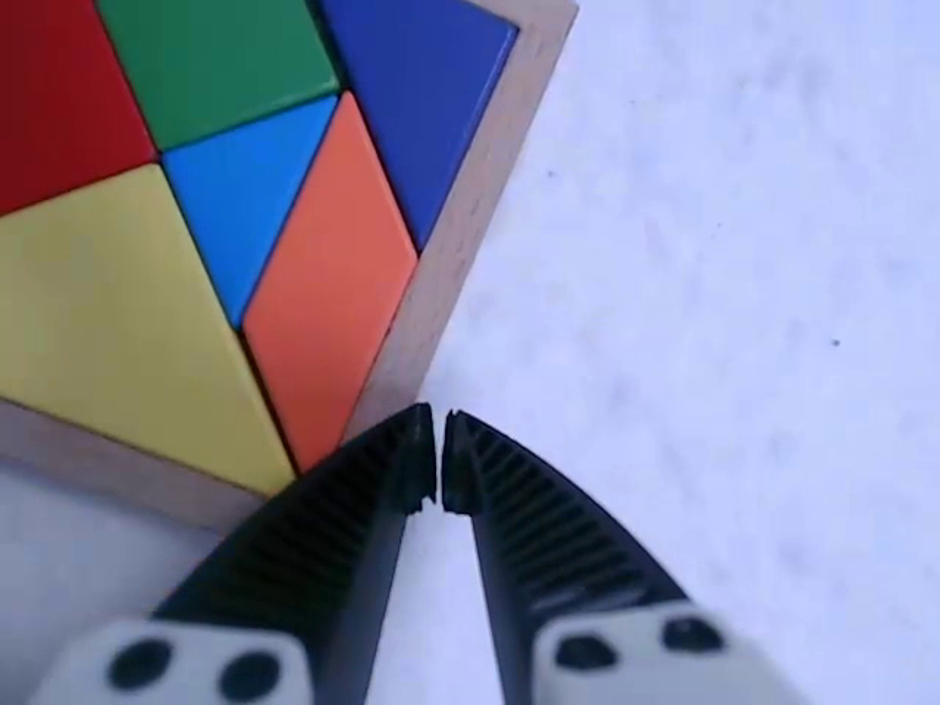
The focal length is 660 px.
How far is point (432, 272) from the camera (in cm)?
12.5
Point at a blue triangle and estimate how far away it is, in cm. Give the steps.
Pixel: (237, 179)
Edge pixels: (163, 159), (287, 213)
Span in pixels = √((287 − 163)² + (213 − 159)²) = 135 px
Physical span ≈ 2.4 cm
Distance = focal length × physical span / span in pixels = 660 × 2.4 / 135 = 11.7 cm
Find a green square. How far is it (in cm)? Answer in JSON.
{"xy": [210, 65], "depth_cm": 12.1}
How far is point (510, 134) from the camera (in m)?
0.128
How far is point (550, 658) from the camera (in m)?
0.074
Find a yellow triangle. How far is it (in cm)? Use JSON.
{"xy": [119, 345], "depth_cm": 12.1}
